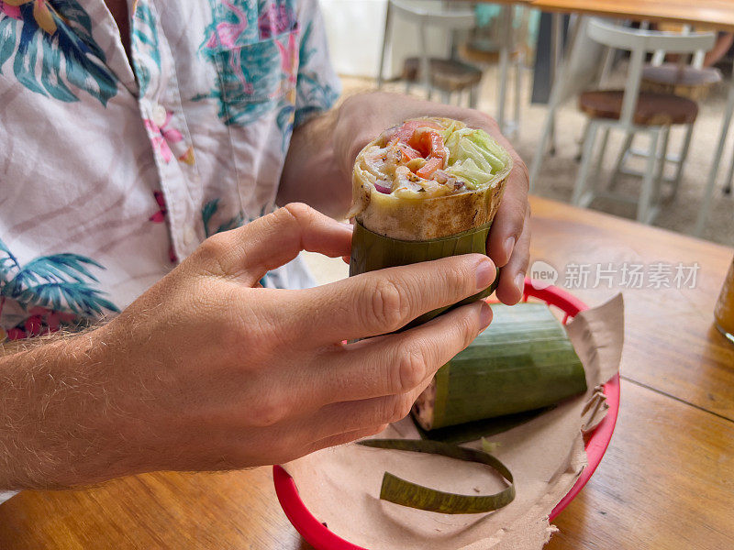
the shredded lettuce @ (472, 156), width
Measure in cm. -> Around 2.3 cm.
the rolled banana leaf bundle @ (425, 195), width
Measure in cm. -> Around 8.1 cm.
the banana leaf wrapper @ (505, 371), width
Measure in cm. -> Around 5.8 cm.
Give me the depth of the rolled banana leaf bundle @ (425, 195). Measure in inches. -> Around 13.9 in.
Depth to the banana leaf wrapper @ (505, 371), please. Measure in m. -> Around 0.472 m.
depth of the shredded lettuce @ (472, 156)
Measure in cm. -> Around 37.7 cm.
